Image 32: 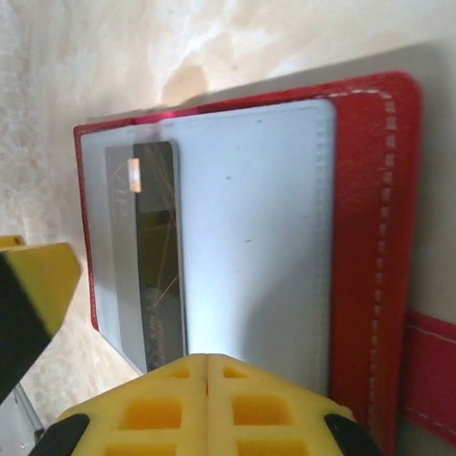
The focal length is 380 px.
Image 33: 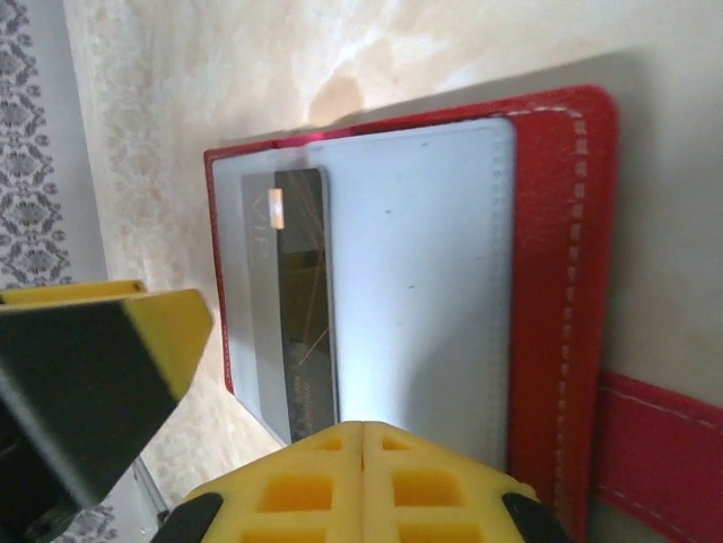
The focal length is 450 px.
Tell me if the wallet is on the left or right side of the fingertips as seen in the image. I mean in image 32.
right
